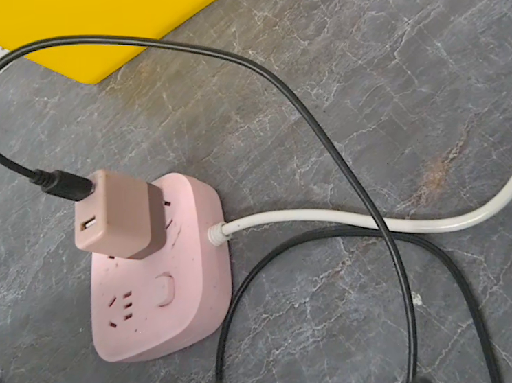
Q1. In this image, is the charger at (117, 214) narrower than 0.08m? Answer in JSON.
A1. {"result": true}

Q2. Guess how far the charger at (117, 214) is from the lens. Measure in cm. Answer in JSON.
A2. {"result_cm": 26.2}

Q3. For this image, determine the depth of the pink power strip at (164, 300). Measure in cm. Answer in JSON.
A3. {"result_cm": 26.8}

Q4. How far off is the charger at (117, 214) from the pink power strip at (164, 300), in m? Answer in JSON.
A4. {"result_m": 0.053}

